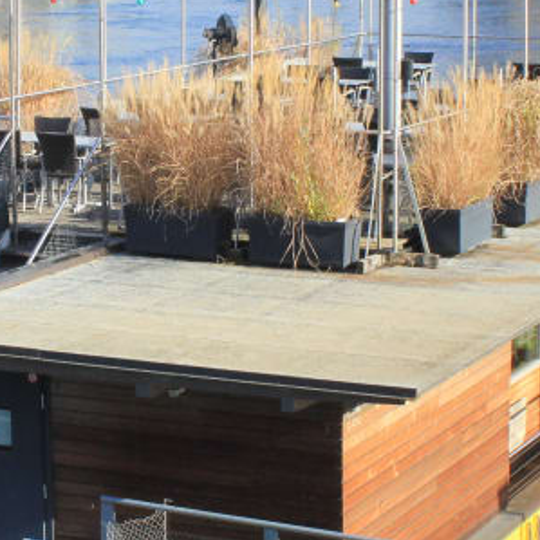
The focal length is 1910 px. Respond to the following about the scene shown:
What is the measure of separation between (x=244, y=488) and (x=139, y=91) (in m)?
4.89

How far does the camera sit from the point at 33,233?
16.7m

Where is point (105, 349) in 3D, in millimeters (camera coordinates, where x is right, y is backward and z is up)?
(-1044, -12137, -505)

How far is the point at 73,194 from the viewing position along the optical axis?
17.7 metres

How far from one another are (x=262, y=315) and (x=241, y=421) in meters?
1.30

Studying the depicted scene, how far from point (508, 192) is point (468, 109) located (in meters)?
1.00

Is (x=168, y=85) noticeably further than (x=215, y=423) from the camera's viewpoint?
Yes

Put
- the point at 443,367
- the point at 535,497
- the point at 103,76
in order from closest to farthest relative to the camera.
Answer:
the point at 443,367
the point at 535,497
the point at 103,76

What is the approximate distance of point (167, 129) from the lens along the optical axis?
50.9 feet

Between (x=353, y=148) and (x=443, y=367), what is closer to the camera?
(x=443, y=367)

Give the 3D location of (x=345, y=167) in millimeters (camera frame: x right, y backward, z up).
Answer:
(606, -15391, 825)

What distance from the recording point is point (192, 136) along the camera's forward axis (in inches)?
611

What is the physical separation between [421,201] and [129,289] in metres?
3.03

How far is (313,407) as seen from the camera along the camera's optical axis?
39.4 ft

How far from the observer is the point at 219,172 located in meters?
15.6

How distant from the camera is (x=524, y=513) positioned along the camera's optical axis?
1437cm

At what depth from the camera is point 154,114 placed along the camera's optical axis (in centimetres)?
1562

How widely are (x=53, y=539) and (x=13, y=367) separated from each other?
1489mm

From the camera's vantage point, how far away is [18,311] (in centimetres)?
1345

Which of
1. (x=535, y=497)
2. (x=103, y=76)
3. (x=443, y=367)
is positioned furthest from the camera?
(x=103, y=76)

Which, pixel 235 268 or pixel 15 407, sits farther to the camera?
pixel 235 268

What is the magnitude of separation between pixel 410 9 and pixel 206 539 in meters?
66.1

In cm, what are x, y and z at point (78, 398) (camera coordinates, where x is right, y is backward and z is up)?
(-127, -1271, -85)
